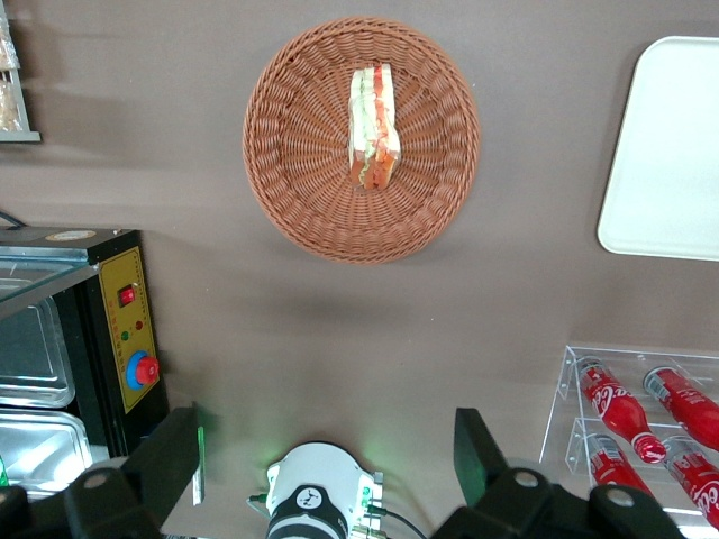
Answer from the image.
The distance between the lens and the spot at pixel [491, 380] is 27 inches.
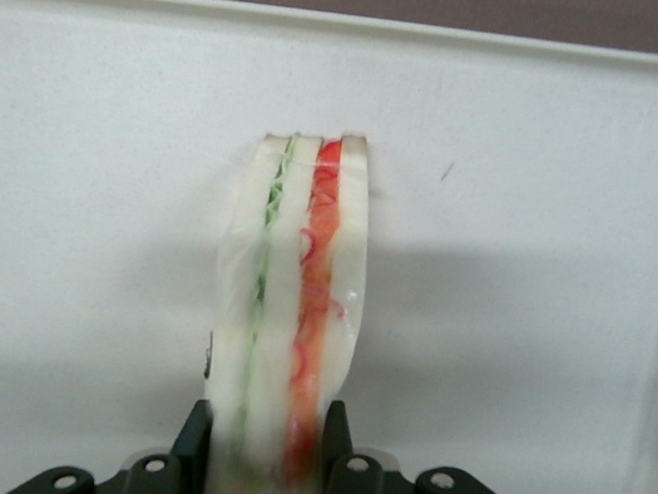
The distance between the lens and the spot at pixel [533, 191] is 9 inches.
